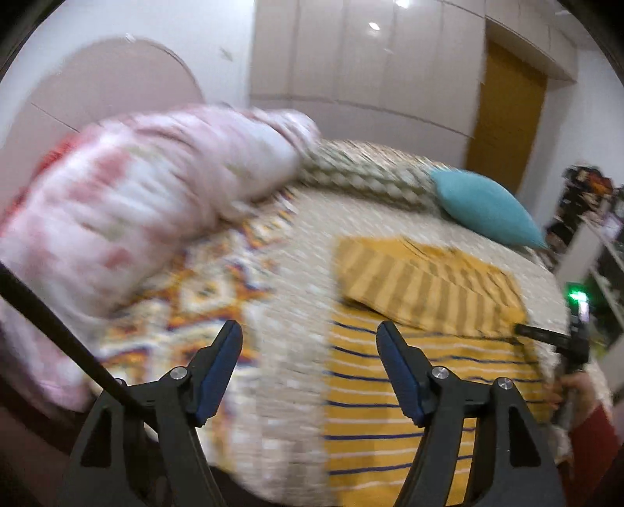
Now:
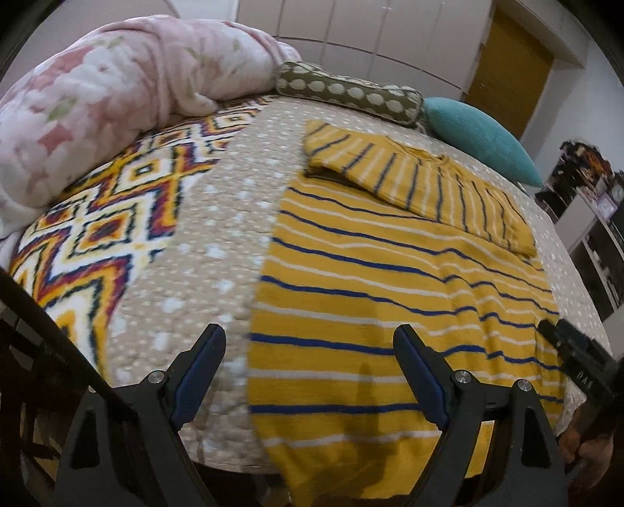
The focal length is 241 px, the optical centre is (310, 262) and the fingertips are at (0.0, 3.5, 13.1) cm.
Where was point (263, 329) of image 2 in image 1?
[331, 432]
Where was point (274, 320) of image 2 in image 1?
[336, 426]
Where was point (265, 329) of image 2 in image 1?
[332, 432]
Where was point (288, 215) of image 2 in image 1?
[336, 349]
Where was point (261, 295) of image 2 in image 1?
[327, 412]
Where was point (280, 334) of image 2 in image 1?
[341, 434]
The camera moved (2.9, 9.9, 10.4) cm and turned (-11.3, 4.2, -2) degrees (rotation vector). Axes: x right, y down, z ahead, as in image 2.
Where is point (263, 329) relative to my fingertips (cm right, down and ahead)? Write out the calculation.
In image 1: (331, 432)
Lens distortion: too large to triangulate
Depth by eye ≈ 14.3 cm
Right of the camera ≈ -2.9 cm
Down from the camera ≈ 4.2 cm
From the fingertips = (right, down, depth) - fingertips = (-2.9, 4.2, 14.3) - (0.0, 3.5, 13.1) = (-2.9, 0.7, 1.2) cm
Between the fingers? maybe
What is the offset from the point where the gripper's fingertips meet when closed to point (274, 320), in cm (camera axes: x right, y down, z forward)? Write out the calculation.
In image 1: (336, 426)
Lens distortion: too large to triangulate
Depth by eye ≈ 14.8 cm
Right of the camera ≈ -2.3 cm
Down from the camera ≈ 3.7 cm
From the fingertips = (right, down, depth) - fingertips = (-2.3, 3.7, 14.8) - (0.0, 3.5, 13.1) = (-2.3, 0.2, 1.7) cm
Between the fingers? no
